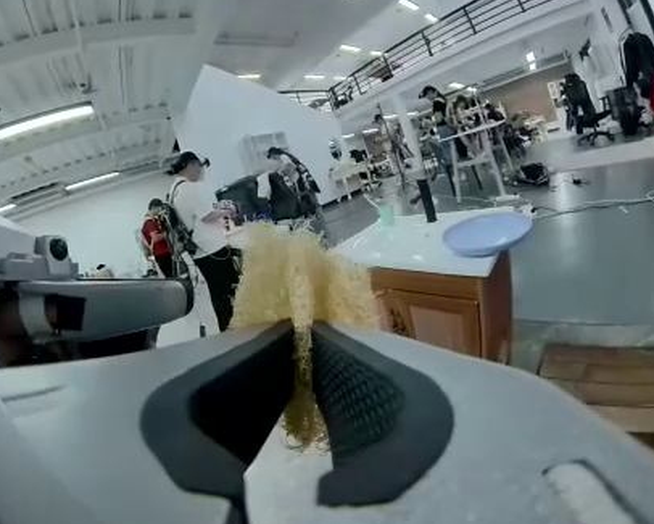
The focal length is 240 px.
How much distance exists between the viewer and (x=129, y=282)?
104mm

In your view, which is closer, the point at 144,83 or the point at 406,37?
the point at 144,83

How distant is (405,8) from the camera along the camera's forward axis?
3458 mm

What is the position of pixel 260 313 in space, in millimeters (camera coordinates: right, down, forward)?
(-31, 25, 114)

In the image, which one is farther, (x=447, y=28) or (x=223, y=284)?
(x=447, y=28)

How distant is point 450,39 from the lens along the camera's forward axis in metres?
3.54

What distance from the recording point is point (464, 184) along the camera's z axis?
2971 millimetres

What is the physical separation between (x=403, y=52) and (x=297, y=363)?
6827 millimetres

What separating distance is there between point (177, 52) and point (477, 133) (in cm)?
315.0

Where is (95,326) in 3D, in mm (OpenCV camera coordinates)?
(-111, 39, 92)

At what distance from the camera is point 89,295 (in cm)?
8.9

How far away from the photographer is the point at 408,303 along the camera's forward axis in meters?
0.75

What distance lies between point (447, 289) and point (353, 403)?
2.016 feet

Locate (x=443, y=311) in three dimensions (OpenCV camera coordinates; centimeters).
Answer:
(32.2, 14.6, 66.4)

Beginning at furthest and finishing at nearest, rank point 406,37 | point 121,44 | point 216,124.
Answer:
point 406,37 > point 216,124 > point 121,44

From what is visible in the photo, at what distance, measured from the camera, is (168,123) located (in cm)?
294.4

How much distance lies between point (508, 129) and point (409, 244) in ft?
14.18

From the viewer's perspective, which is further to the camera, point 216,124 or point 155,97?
point 216,124

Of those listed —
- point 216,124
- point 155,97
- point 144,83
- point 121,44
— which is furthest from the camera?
point 216,124

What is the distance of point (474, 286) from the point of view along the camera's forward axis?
0.56m

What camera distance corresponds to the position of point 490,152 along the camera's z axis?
1963mm

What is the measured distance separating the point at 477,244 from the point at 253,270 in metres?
0.70

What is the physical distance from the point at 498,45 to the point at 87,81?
6417mm
